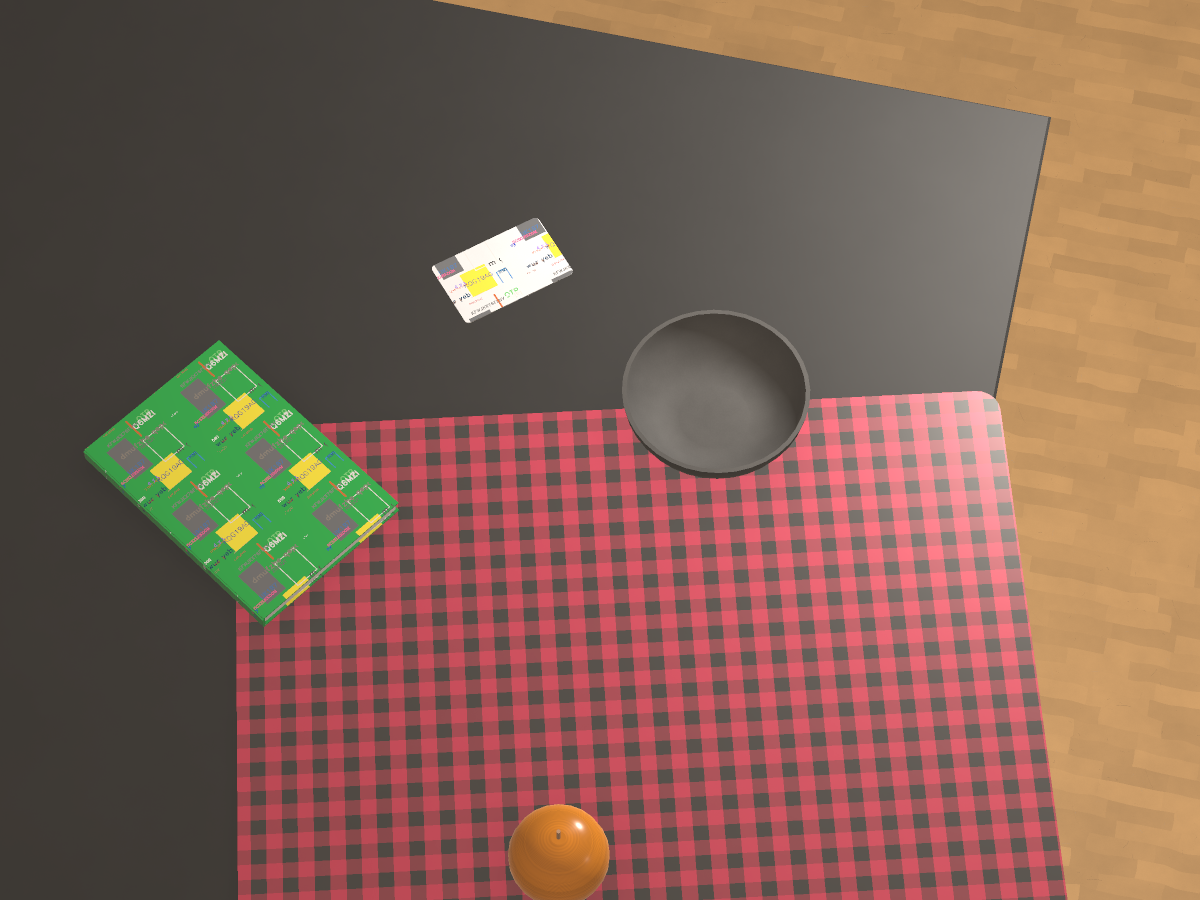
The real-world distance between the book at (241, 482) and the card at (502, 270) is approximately 0.25 m.
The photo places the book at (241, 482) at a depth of 2.20 m.
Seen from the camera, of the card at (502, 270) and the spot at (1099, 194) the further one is the spot at (1099, 194).
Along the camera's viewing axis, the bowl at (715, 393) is 2.24 m out.
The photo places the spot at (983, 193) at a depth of 2.33 m.
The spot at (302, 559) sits 2.17 m from the camera.
